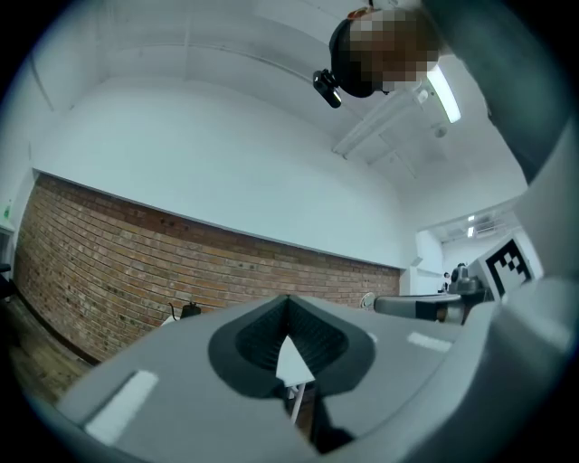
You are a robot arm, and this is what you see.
Input: From where the camera stands, is the spot at column 177, row 134 or the spot at column 327, row 110 closer?
Output: The spot at column 177, row 134.
Input: How far is it from the spot at column 219, row 130 over to the spot at column 360, row 196, in inches?
Output: ~67.0 in.
Input: Estimate the distance from the camera to the spot at column 186, row 281. Report lengths in inches.
Output: ~29.7 in.
Input: Which is further off, the spot at column 281, row 158 or the spot at column 360, row 196?
Output: The spot at column 360, row 196.
Input: How far does the camera sit from the spot at column 219, row 130, in inches?
Output: ~37.2 in.
Input: I need to know if the spot at column 371, row 255 is closer than 90 in to the camera. Reply YES or NO.
Output: YES.
